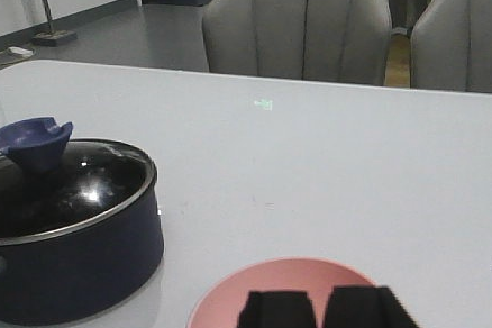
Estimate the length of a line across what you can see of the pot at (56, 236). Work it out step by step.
True span ≈ 16.0 cm
Edge pixels: (57, 124), (57, 322)
Apparent span = 322 − 124 = 198 px
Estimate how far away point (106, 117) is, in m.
0.839
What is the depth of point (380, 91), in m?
0.898
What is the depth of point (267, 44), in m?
1.429
